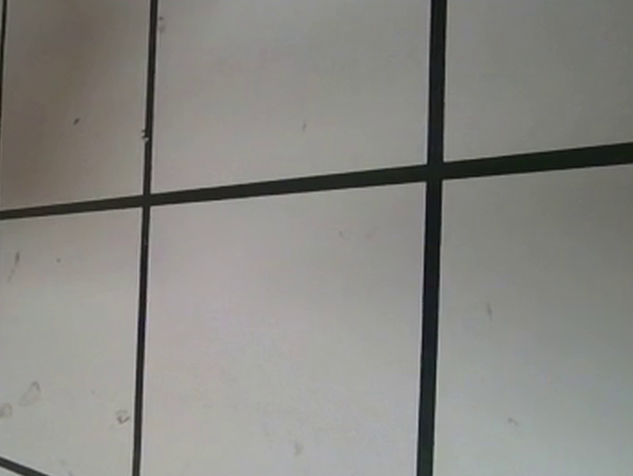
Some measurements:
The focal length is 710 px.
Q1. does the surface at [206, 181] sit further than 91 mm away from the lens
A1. Yep.

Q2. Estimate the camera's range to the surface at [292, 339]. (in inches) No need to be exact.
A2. Close to 7 in.

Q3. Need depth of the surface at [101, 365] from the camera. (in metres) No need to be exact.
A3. Its depth is about 0.23 m.

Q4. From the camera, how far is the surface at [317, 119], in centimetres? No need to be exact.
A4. Looks like 18 cm.

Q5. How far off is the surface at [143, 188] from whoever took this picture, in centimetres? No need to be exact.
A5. Close to 22 cm.

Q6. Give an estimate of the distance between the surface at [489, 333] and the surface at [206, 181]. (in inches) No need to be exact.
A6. That's roughly 4 in.

